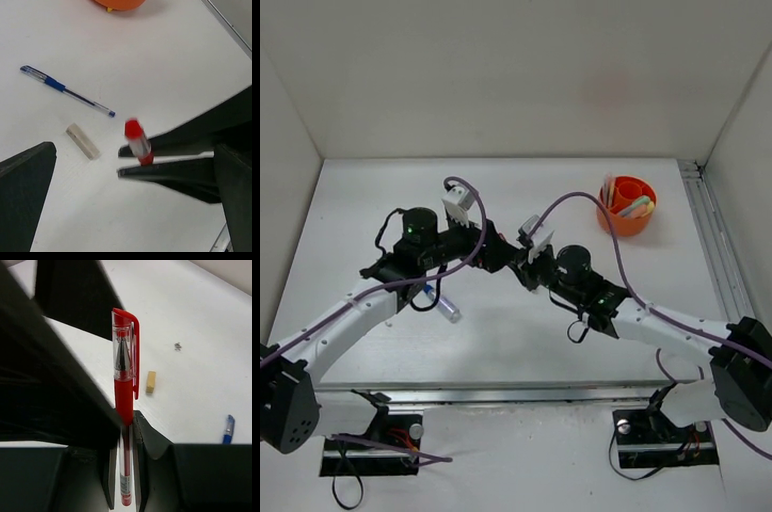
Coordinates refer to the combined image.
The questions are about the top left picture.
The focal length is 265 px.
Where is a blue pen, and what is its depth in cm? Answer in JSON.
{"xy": [65, 89], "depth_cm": 38.7}
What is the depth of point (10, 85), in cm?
35.8
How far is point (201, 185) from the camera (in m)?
0.153
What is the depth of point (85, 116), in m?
0.391
